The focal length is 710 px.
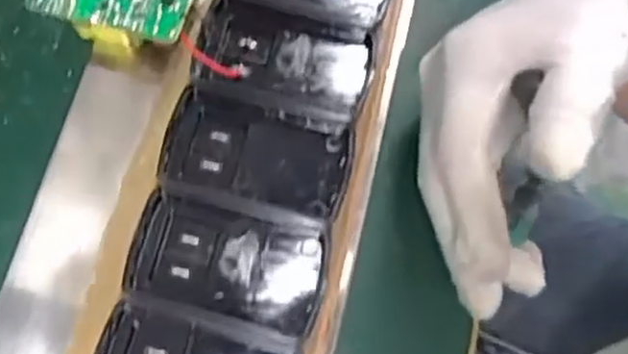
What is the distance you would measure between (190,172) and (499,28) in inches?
5.18

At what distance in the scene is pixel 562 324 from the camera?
1.528 ft

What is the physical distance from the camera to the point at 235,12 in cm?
28.6

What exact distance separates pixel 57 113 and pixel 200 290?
0.421 feet

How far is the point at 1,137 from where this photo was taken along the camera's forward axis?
32.4cm

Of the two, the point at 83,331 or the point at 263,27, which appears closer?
the point at 83,331

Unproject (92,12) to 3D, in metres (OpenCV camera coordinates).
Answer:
(-0.085, -0.063, 0.264)

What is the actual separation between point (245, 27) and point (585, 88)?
0.130m

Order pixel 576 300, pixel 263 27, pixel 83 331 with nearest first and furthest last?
pixel 83 331 → pixel 263 27 → pixel 576 300

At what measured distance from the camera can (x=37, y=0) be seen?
0.266m

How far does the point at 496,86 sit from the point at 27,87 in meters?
0.215

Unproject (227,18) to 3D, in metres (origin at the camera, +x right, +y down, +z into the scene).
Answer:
(-0.036, -0.064, 0.285)

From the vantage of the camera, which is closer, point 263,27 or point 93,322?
point 93,322

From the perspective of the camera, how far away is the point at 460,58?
0.276m

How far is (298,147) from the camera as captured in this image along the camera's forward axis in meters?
0.273

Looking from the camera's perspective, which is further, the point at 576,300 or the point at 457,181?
the point at 576,300

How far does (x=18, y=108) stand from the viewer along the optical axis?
32.9 cm

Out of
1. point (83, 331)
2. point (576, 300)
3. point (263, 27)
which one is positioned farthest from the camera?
point (576, 300)

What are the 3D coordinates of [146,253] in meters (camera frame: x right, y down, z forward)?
(-0.062, 0.028, 0.259)

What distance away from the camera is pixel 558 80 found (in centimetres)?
25.7

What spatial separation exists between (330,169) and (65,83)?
14.6 cm

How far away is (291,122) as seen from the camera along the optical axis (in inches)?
10.81

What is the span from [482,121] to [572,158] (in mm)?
36
